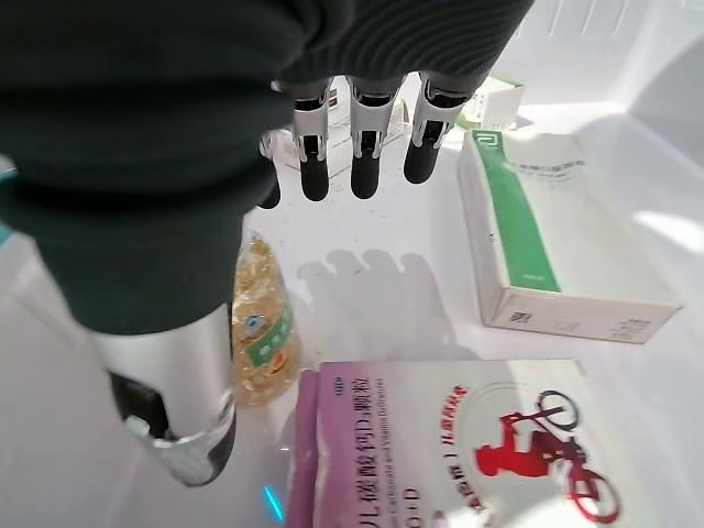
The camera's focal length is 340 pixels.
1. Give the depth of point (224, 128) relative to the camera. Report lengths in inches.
2.0in
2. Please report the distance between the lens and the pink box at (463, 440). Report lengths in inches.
5.3in
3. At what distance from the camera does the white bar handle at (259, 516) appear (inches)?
not in this picture
